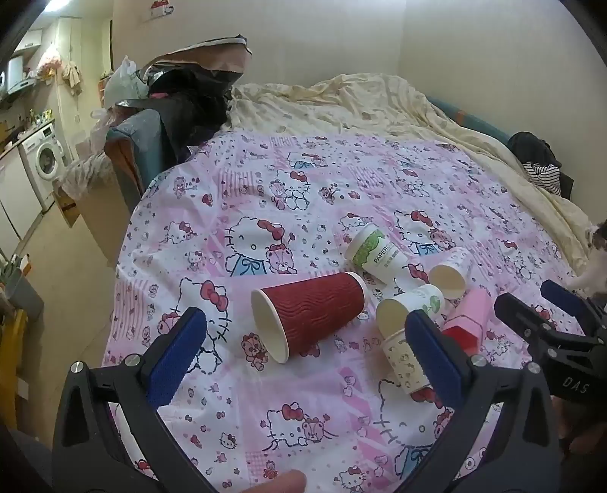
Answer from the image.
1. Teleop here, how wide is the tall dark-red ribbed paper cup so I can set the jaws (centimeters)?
about 7.0 cm
